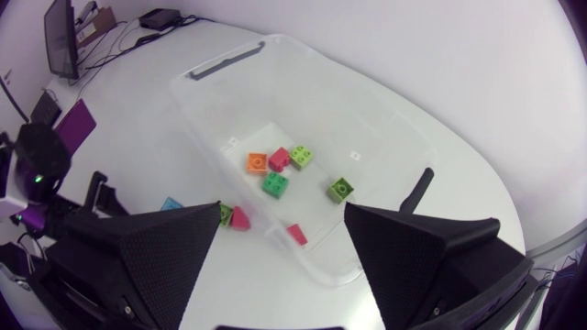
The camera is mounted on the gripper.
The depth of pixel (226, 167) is 0.164 meters.
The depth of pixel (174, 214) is 0.066 meters.
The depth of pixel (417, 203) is 0.150 meters.
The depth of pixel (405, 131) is 0.208 meters.
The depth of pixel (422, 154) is 0.197 meters.
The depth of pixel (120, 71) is 0.511 meters.
